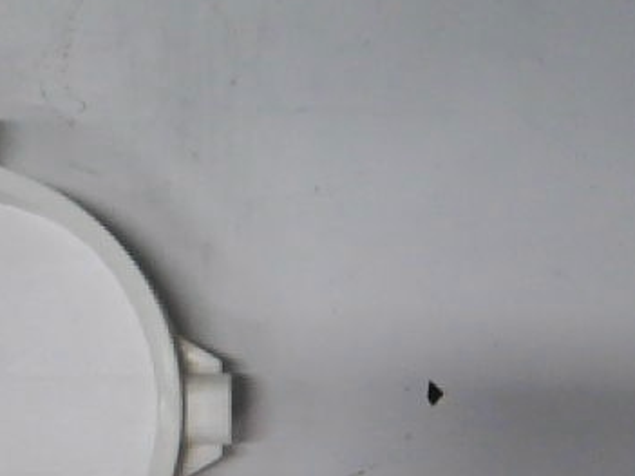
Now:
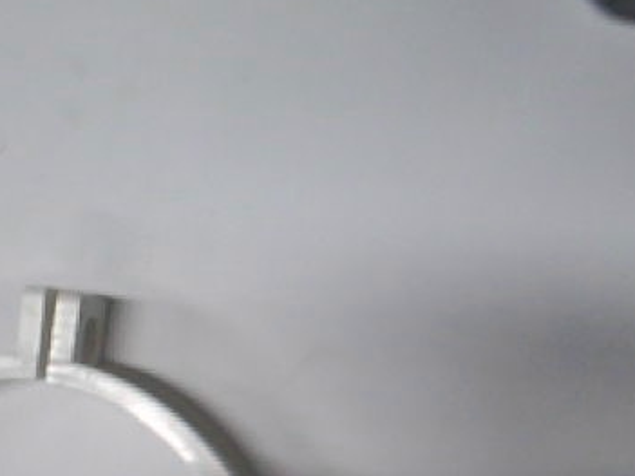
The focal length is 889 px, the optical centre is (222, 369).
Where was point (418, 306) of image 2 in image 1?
out of view
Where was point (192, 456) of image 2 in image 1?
out of view
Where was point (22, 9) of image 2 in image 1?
out of view
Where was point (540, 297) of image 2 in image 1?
out of view
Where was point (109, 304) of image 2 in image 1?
out of view
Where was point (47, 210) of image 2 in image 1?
out of view
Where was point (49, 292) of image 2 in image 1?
out of view
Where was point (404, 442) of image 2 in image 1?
out of view
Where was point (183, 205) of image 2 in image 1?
out of view
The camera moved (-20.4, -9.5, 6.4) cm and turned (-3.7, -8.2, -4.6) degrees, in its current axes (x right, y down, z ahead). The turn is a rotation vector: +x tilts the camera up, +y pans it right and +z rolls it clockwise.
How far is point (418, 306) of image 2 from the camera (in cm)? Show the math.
In image 1: out of view, so can't triangulate
Depth by eye ≈ 20.2 cm
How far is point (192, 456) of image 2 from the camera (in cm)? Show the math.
In image 1: out of view, so can't triangulate
Depth by eye ≈ 20.7 cm
